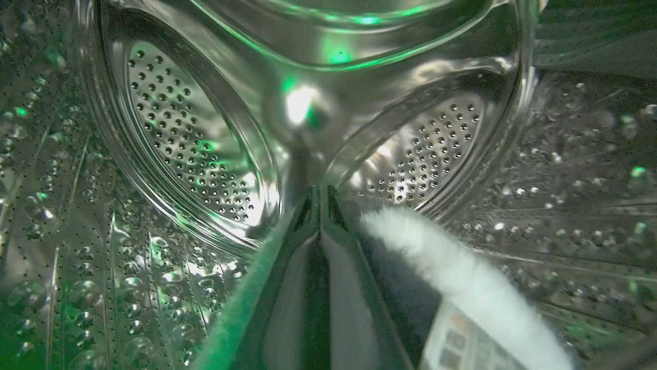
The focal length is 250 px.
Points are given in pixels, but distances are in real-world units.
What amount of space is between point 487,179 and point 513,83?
0.357 feet

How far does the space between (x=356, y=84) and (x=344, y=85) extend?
0.054 feet

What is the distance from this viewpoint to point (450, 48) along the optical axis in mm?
278

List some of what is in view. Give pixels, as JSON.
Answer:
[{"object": "plush", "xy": [461, 277]}, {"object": "steel drum", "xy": [195, 154]}, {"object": "printed tag", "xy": [461, 338]}]

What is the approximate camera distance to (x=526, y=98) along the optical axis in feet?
0.835

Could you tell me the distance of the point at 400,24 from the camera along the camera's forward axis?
267 mm

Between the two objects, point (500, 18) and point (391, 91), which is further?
point (391, 91)

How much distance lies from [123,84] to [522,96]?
16.48 inches

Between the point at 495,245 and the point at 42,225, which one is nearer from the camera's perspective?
the point at 42,225

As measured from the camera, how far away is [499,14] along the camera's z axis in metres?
0.240

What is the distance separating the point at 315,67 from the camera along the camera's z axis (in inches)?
11.37

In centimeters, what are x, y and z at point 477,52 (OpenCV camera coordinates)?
(16.9, -14.0, 27.1)

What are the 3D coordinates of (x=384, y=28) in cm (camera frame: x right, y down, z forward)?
(6.5, -16.5, 27.0)

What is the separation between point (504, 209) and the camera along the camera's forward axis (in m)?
0.261

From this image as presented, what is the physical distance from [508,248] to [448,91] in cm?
19.0

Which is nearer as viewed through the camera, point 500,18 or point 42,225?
point 42,225

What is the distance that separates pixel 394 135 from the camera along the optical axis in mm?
338

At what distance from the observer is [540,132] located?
0.240m
